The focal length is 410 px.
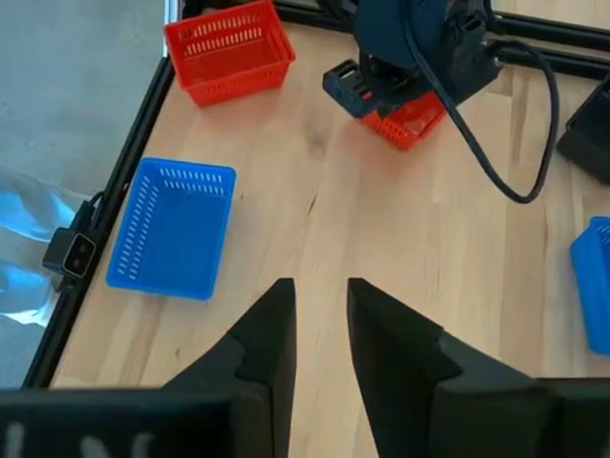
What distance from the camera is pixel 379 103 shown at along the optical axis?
398mm

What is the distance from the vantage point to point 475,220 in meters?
0.529

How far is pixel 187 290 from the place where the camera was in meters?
0.427

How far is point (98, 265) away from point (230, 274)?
6.43 inches

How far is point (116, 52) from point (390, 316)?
198.3cm

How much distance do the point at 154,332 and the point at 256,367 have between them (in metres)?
0.443

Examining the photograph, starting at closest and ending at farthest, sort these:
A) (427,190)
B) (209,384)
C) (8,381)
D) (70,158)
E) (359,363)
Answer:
(209,384) → (359,363) → (427,190) → (8,381) → (70,158)

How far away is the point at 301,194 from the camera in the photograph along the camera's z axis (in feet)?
1.746

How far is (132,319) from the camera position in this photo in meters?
0.466

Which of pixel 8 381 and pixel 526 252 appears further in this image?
pixel 8 381

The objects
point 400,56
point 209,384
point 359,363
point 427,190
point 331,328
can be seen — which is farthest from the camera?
point 427,190

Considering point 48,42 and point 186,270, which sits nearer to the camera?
point 186,270

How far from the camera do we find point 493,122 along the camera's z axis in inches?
22.97

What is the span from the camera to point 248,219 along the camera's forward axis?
20.32 inches

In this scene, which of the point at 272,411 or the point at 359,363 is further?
the point at 359,363

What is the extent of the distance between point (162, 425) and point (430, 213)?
1.722ft

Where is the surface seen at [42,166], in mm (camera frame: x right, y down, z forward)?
(-1002, -240, 1510)

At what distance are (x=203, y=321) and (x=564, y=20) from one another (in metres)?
0.693

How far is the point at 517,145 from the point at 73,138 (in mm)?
1571

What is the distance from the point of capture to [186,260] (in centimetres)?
48.5

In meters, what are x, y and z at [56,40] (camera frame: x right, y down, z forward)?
(-1.088, -0.826, 1.729)

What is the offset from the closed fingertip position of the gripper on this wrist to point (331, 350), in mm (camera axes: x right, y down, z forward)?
(24, 117, 353)

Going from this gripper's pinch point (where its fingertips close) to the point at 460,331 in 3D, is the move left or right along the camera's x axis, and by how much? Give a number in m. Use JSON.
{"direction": "right", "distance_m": 0.172}

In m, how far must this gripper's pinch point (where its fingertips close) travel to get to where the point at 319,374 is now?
0.371

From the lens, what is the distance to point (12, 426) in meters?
0.033

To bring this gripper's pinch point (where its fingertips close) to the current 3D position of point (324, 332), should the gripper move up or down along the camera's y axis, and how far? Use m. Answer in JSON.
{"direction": "down", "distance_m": 0.099}

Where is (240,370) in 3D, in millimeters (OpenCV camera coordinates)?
(-9, 21, 60)
